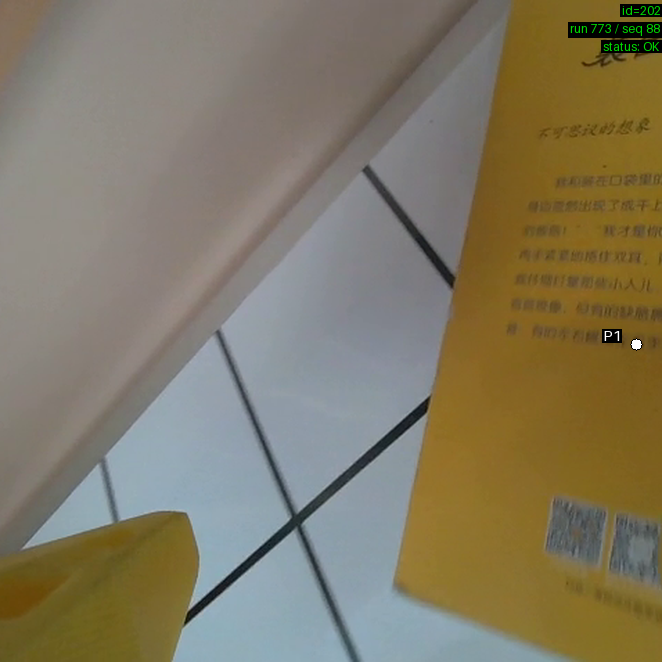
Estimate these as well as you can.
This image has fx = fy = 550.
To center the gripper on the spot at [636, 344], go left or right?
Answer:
right
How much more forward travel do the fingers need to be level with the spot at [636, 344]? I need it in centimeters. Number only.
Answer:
5.5
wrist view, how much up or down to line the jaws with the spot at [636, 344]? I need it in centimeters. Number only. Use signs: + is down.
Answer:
-0.9
